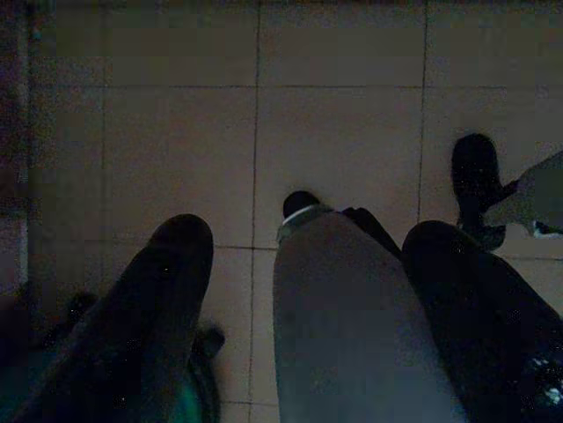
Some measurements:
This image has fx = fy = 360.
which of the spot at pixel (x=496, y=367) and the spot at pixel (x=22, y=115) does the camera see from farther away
the spot at pixel (x=22, y=115)
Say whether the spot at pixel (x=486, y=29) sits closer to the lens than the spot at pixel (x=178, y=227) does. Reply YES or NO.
NO
